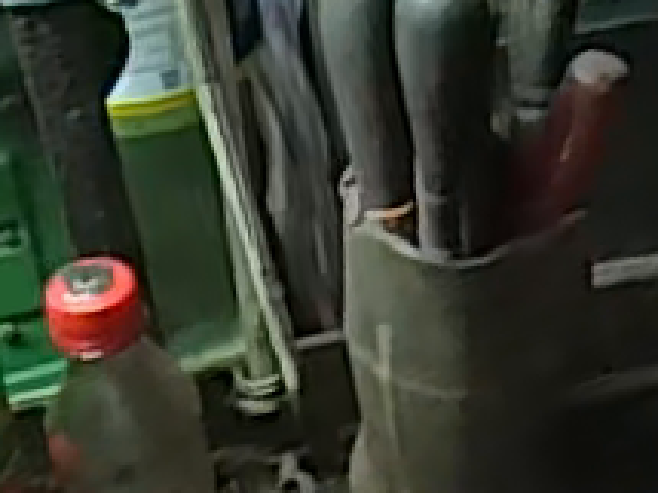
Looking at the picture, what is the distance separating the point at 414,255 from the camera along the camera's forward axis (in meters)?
0.572

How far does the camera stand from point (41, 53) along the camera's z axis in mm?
578

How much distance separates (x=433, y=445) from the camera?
61.8 cm

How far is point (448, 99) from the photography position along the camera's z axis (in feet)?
1.710

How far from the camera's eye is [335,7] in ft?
1.850

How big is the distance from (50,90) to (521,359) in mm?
195

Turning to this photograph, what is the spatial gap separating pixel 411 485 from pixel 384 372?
53 mm

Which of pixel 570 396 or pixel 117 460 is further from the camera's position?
pixel 570 396

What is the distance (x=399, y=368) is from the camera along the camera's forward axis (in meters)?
0.604

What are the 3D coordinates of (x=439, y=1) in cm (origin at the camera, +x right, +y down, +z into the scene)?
(3.2, -7.2, 50.4)

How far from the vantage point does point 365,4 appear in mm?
559

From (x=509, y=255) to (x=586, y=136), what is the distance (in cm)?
4.8

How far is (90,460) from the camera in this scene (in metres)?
0.577

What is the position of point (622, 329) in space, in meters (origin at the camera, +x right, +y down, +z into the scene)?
(0.129, 0.036, 0.748)

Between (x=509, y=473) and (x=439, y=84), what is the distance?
182 millimetres

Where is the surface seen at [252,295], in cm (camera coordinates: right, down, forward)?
(-3.0, 1.9, 67.6)

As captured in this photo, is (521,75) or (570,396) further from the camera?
(570,396)

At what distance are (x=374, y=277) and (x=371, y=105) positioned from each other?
0.060m

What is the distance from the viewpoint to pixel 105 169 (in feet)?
2.046

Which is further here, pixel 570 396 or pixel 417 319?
pixel 570 396

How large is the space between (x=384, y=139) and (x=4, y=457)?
0.163m
